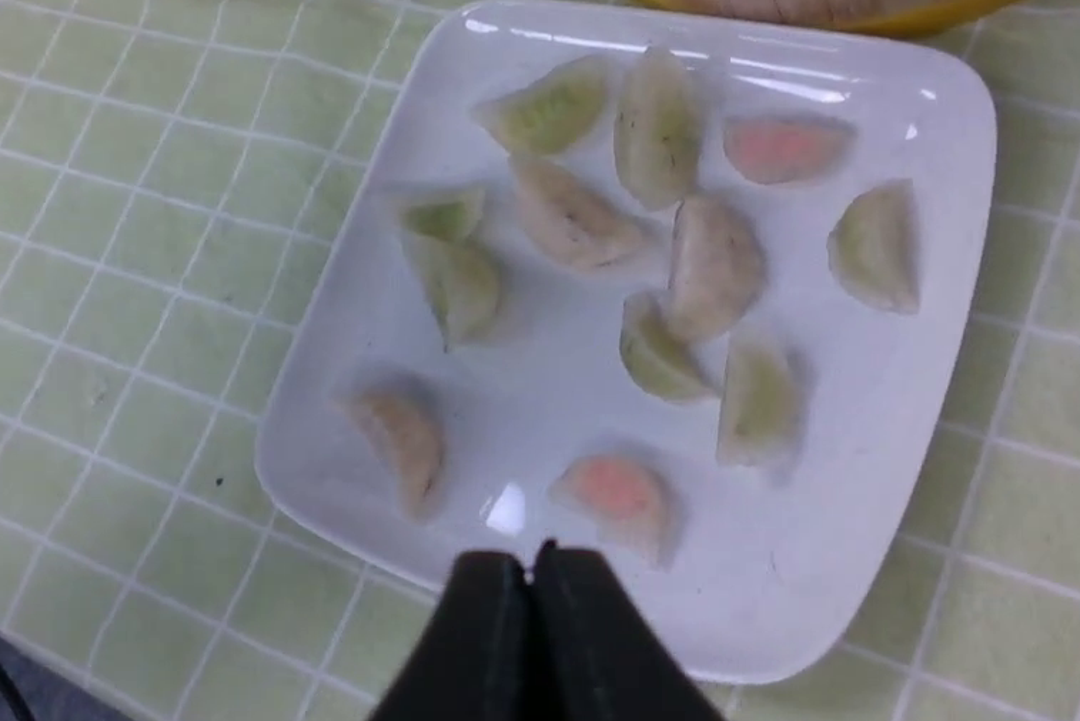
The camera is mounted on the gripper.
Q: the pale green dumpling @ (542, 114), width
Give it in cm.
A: Roughly 2.9 cm.
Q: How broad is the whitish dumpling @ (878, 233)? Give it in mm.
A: Roughly 30 mm.
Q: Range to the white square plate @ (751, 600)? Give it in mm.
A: Roughly 430 mm.
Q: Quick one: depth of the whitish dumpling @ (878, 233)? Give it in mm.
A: Roughly 449 mm.
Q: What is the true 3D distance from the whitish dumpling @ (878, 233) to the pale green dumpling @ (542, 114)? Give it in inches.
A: Roughly 5.4 in.
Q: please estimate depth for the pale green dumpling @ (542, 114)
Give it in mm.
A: Roughly 508 mm.
